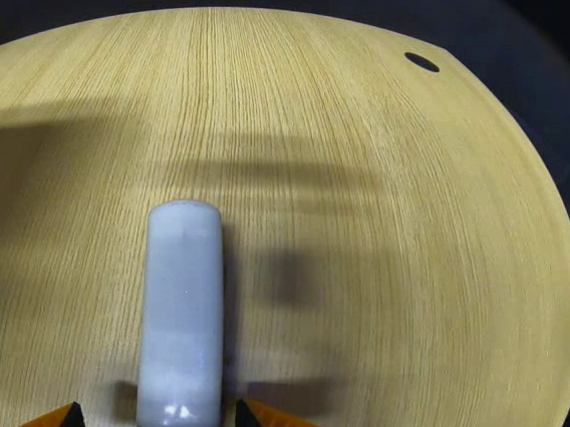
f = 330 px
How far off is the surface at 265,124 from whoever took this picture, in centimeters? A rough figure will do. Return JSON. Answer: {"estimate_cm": 22}
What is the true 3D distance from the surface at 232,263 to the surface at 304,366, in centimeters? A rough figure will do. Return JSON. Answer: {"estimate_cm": 7}
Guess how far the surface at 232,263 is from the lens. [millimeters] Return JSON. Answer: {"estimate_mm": 159}
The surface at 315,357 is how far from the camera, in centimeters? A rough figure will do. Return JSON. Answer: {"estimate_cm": 14}
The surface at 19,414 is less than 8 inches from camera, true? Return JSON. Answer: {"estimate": true}
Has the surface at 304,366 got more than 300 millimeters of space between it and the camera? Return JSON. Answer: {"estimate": false}
